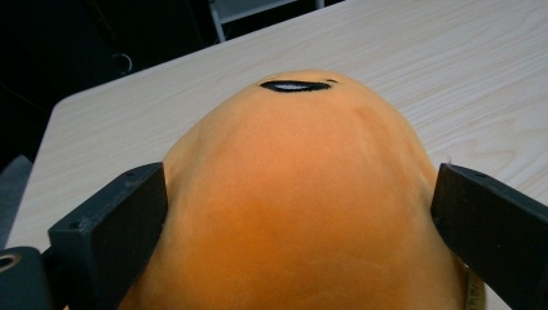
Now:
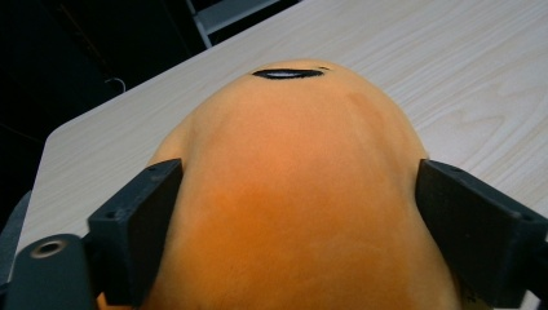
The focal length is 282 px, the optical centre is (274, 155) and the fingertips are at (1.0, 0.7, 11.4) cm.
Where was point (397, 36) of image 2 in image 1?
[417, 57]
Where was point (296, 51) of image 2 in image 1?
[316, 56]
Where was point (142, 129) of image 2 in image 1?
[154, 113]
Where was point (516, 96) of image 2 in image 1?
[529, 133]
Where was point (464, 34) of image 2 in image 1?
[484, 65]
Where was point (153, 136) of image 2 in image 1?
[164, 121]
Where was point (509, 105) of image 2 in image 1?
[522, 141]
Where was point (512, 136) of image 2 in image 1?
[522, 172]
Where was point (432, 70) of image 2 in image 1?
[449, 96]
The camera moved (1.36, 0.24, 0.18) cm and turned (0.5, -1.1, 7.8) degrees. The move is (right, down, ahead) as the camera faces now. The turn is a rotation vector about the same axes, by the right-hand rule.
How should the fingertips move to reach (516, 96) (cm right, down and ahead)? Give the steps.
In image 1: (529, 133)
Lens distortion: small
With the camera's turn undone = (529, 133) rotated by (-0.5, 1.1, -7.8) degrees = (533, 100)
Parallax in x = 533 - 516 = 17 px
Pixels from centre = 533 - 274 = 259 px
Depth = (focal length · move right - pixels from centre · move ahead) / parallax = (282 · 1.36 - 259 · 0.18) / 17 = (383.52 - 46.62) / 17 = 336.9 / 17 = 19.8 cm
Right of the camera ≈ 17.2 cm
Down from the camera ≈ -4.2 cm
Offset = (right, down, depth) - fingertips = (17.2, -4.2, 19.8) - (1.0, 0.7, 11.4) = (16.2, -4.9, 8.4) cm
If I closed now, would that point be between the fingertips? no
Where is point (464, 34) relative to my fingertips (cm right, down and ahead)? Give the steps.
In image 1: (484, 65)
Lens distortion: small
With the camera's turn undone = (484, 65) rotated by (-0.5, 1.1, -7.8) degrees = (478, 38)
Parallax in x = 478 - 464 = 14 px
Pixels from centre = 478 - 274 = 204 px
Depth = (focal length · move right - pixels from centre · move ahead) / parallax = (282 · 1.36 - 204 · 0.18) / 14 = (383.52 - 36.72) / 14 = 346.8 / 14 = 24.8 cm
Right of the camera ≈ 17.0 cm
Down from the camera ≈ -10.8 cm
Offset = (right, down, depth) - fingertips = (17.0, -10.8, 24.8) - (1.0, 0.7, 11.4) = (16.0, -11.5, 13.4) cm
If I closed now, would that point be between the fingertips? no
